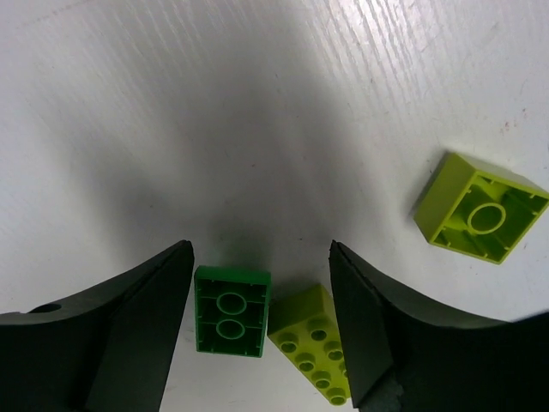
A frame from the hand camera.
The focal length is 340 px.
Operator: To get to the yellow-green lego at (x=304, y=330), what vertical direction in the photo does the green lego at (x=477, y=209) need to move in?
Robot: down
Operator: are the fingers sitting to the right of the yellow-green lego at (x=304, y=330)?
Robot: no
Operator: To withdraw sideways from the green lego at (x=477, y=209), should the gripper move to the left or to the right?
Robot: left
